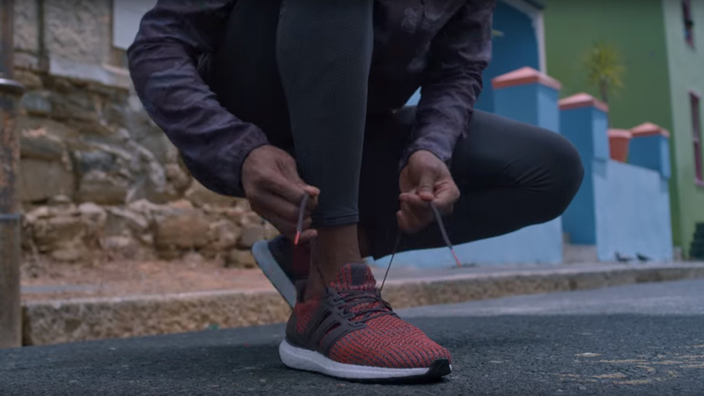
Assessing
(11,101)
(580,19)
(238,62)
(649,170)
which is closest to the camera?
(238,62)

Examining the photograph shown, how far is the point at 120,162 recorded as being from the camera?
3699mm

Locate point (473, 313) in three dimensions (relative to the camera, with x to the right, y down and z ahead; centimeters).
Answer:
(47, 45, 277)

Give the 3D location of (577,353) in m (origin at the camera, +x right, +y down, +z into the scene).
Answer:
(0.46, 0.32, 1.44)

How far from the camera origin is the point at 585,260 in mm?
6543

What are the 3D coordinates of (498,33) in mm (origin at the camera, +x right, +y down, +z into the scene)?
(1166, -1313, 5648)

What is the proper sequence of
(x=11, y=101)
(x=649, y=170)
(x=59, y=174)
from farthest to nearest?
(x=649, y=170), (x=59, y=174), (x=11, y=101)

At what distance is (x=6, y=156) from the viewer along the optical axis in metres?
2.16

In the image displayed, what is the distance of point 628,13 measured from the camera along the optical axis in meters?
10.5

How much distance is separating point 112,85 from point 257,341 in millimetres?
2136

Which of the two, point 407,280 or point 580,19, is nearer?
point 407,280

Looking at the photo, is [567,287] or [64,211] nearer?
[64,211]

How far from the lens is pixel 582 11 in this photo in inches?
410

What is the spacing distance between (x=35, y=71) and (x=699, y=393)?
3.23 meters

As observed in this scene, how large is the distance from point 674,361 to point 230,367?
85 centimetres

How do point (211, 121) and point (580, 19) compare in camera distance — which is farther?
point (580, 19)

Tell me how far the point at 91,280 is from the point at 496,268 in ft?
9.34

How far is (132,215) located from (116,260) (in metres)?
0.26

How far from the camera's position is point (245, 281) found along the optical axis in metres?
3.51

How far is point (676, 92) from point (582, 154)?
4.68m

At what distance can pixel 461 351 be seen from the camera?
5.08 ft

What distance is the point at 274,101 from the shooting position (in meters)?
1.47

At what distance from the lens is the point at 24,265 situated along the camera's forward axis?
3275 millimetres
